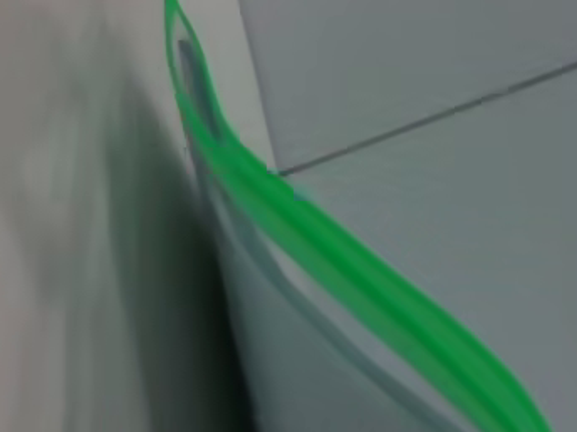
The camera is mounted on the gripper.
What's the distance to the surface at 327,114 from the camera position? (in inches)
About 22.8 in.
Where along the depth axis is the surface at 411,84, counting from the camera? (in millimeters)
Close to 570 mm.
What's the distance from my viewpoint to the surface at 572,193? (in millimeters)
The depth is 510 mm.
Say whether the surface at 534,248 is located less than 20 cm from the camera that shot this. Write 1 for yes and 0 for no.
0
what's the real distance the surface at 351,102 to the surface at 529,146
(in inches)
I get 4.2 in.
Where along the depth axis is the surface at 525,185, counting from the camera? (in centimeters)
Its depth is about 52.0 cm.
